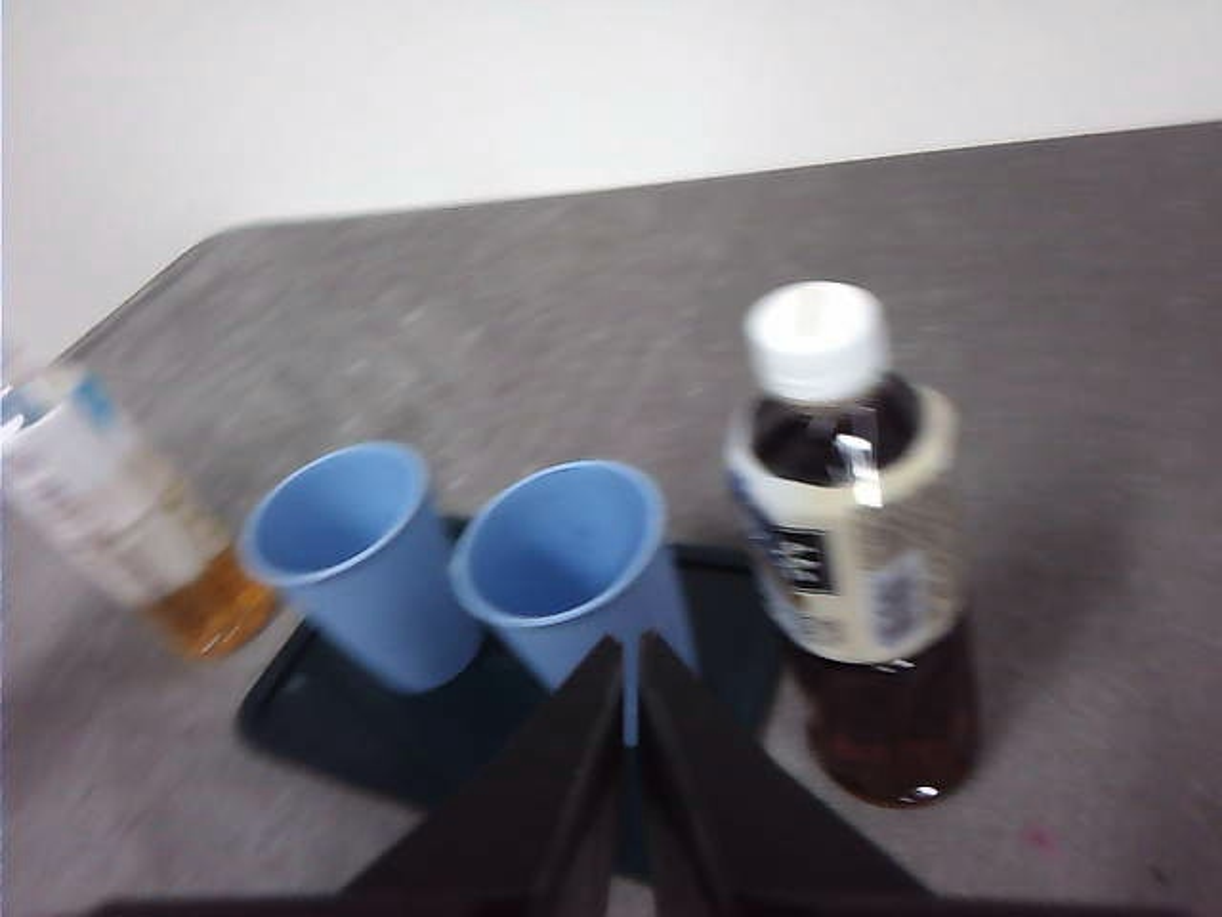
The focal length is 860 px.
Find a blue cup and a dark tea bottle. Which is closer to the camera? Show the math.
Blue cup: pixel (346, 535), depth ~ 42.4 cm
Dark tea bottle: pixel (842, 449), depth ~ 22.7 cm
Depths: 22.7 < 42.4
Answer: dark tea bottle
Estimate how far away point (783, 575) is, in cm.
25.6
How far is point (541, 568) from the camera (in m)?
0.38
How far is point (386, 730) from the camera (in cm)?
41.7
